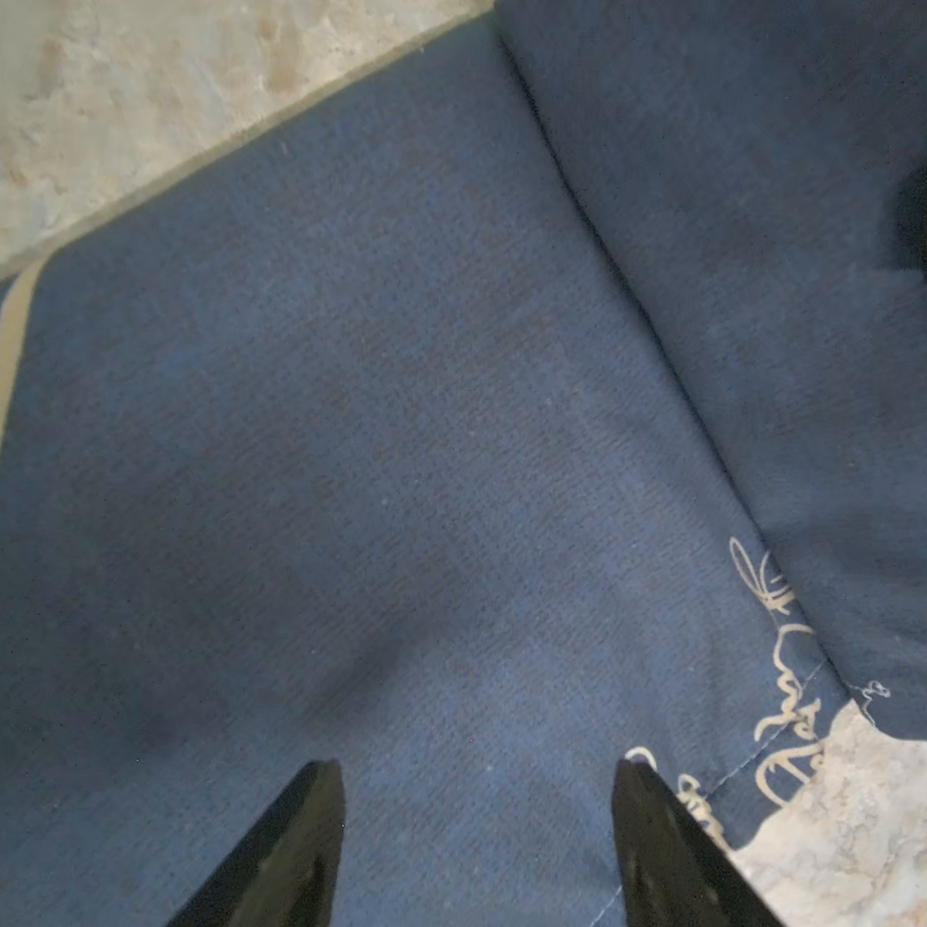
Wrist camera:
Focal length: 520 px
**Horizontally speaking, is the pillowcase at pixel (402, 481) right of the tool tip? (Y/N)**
N

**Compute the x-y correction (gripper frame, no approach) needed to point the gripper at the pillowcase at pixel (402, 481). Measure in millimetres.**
22 mm to the left, then 26 mm up

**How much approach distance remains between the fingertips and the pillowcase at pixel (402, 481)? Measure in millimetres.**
57 mm

